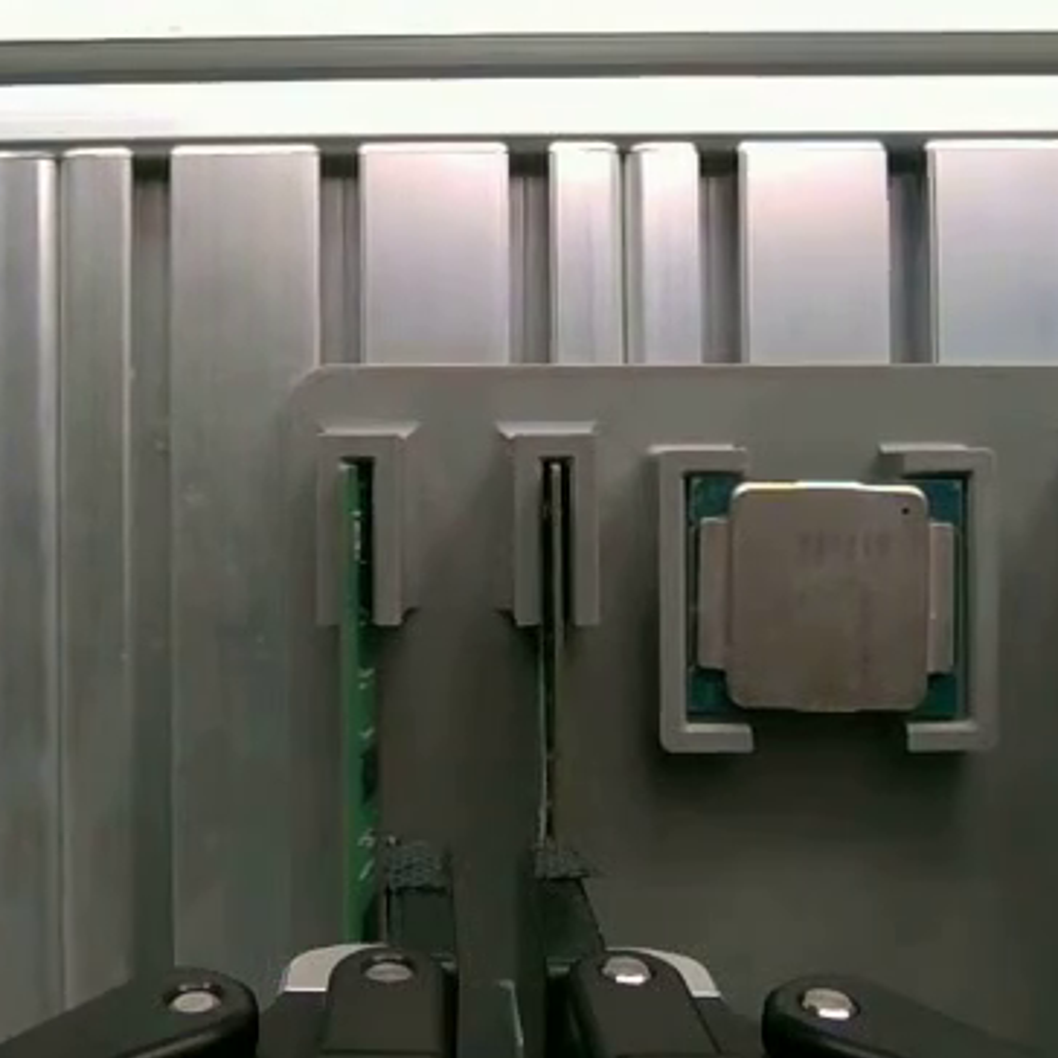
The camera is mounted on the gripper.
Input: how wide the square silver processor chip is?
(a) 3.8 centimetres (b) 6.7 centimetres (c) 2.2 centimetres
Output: a
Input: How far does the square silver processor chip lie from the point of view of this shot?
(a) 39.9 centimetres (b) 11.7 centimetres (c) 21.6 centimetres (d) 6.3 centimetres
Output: c
